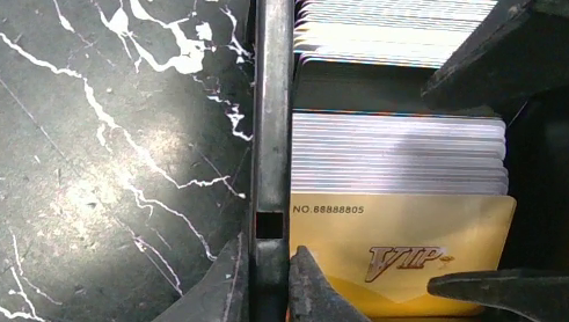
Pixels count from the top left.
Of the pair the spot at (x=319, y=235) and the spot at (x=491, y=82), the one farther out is the spot at (x=319, y=235).
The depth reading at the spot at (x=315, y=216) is 17 cm.
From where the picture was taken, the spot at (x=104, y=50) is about 20 cm away.
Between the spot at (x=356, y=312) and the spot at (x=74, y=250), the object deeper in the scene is the spot at (x=74, y=250).
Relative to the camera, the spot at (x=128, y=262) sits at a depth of 18 cm.
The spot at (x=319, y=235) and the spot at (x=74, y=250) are 9 cm apart.
